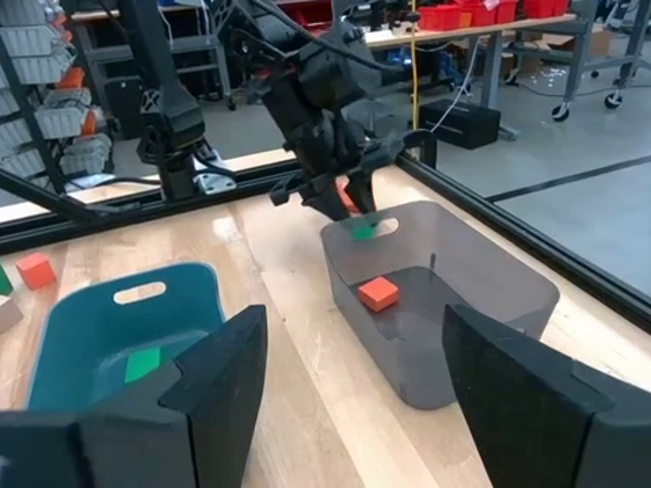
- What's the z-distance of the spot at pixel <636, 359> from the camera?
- 0.38m
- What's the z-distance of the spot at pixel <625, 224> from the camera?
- 1.89m
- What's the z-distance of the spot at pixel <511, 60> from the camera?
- 3.59m
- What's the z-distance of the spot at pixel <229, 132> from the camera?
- 3.10m
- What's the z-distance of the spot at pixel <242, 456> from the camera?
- 0.08m
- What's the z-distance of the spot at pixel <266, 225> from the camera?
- 0.61m
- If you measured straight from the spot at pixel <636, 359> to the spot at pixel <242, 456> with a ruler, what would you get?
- 0.41m
